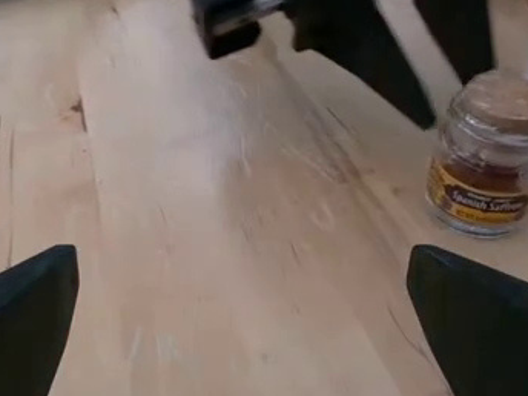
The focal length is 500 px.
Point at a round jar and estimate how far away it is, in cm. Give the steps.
Location: (502, 126)
Opposite edges: (461, 231), (523, 76)
Size in the image = sqrt((523 - 461)^2 + (231 - 76)^2) = 167 px
Actual size ≈ 6.3 cm
Depth = focal length * actual size / size in the image = 500 * 6.3 / 167 = 18.9 cm
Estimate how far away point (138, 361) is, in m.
0.19
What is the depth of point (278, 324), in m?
0.19
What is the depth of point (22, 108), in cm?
31.9
